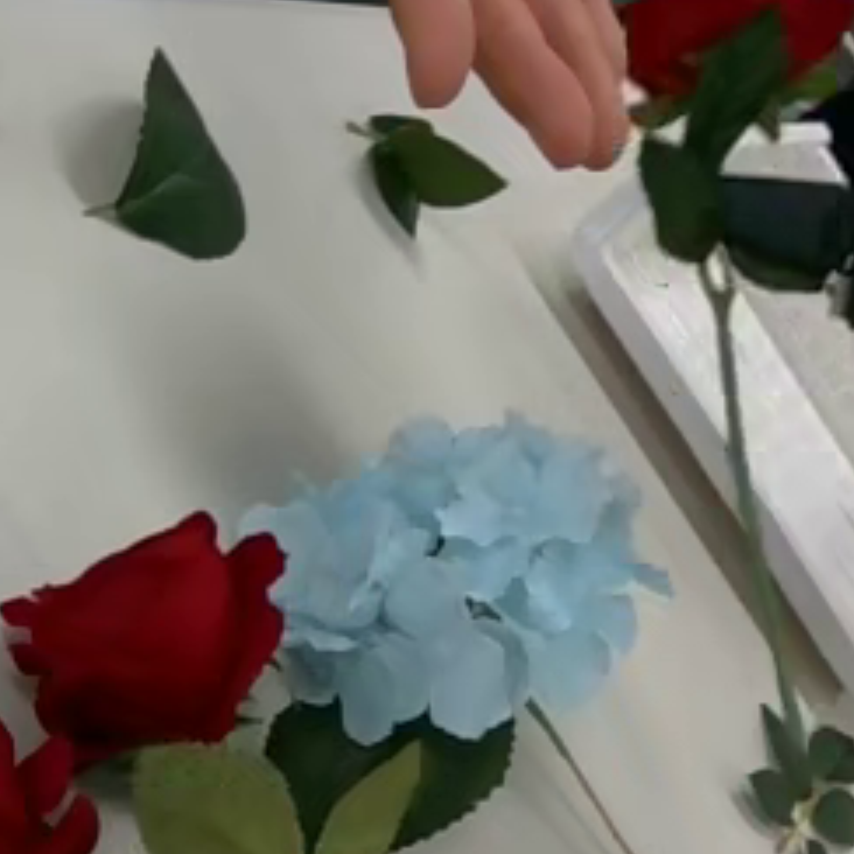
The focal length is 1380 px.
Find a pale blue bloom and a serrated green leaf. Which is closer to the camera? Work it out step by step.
Pale blue bloom: pixel (467, 586), depth: about 48.4 cm
Serrated green leaf: pixel (197, 817), depth: about 40.6 cm
Comparison: 40.6 < 48.4
Closer: serrated green leaf
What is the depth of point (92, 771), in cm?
43.4
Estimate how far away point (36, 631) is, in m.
0.392
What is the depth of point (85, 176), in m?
0.561
